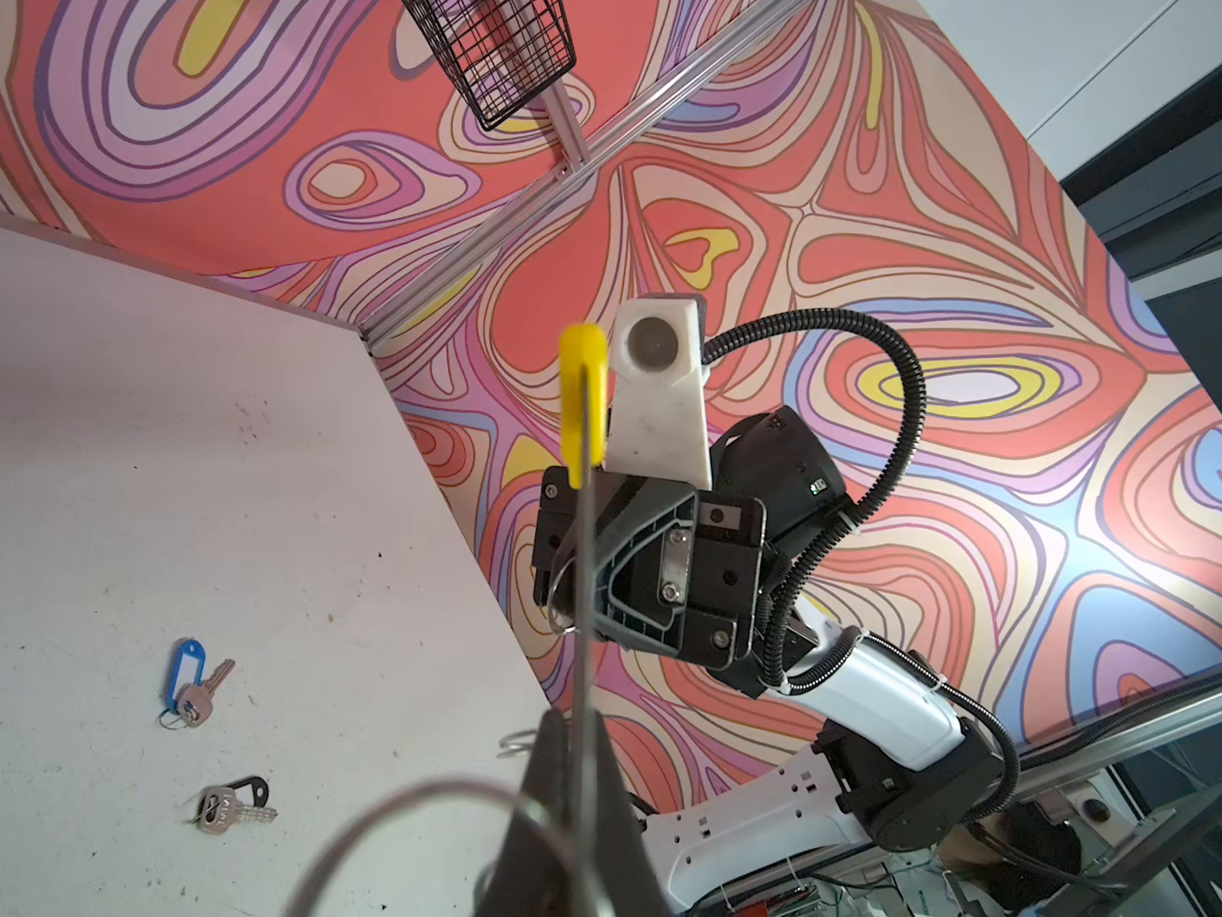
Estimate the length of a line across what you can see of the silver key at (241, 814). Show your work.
Real span ≈ 4.8 cm
Edge pixels: (200, 805), (270, 821)
Apparent span = √((270 - 200)² + (821 - 805)²) = 72 px
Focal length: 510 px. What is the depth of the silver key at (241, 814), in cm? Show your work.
Depth = focal length × real span / apparent span = 510 × 4.8 / 72 = 34.0 cm
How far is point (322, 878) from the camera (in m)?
0.378
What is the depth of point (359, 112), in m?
0.565
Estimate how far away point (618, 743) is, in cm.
83.9
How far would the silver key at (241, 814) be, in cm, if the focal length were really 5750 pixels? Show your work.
Depth = focal length × real span / apparent span = 5750 × 4.8 / 72 = 383.3 cm
